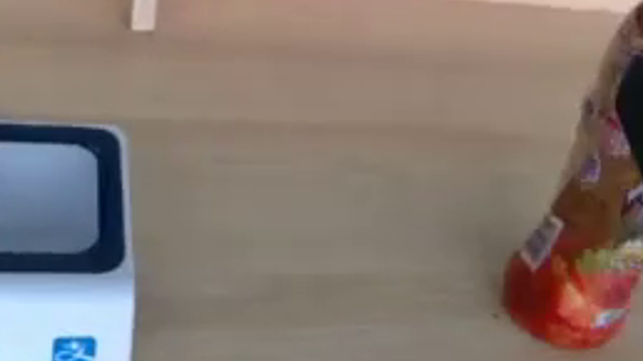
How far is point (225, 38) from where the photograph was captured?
0.637 meters

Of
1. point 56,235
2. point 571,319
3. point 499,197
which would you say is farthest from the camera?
point 499,197

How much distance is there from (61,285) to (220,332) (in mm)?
101

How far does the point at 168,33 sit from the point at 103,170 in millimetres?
271

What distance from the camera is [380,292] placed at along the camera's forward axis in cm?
45.2

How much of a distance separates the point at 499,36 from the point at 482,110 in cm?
14.2

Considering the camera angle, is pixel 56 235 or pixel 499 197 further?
pixel 499 197

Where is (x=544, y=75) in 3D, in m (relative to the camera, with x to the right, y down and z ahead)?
(0.187, -0.089, 0.706)

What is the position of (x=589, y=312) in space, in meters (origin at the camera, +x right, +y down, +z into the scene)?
(0.133, 0.066, 0.429)

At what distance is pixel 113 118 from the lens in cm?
52.0

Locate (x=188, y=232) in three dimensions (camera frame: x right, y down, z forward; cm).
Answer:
(-7.5, 2.9, 45.3)

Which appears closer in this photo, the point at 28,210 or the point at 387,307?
the point at 28,210

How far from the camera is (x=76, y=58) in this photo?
56.7 cm

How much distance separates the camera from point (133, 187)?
473 millimetres

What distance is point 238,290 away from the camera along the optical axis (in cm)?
42.8

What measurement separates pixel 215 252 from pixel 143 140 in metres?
0.106

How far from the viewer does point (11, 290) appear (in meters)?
0.321

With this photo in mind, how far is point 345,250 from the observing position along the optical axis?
18.62 inches

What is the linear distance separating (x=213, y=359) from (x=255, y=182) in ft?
0.459

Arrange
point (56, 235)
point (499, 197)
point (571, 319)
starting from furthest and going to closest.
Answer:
point (499, 197)
point (571, 319)
point (56, 235)

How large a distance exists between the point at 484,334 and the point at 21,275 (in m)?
0.245

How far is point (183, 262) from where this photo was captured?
1.426 ft
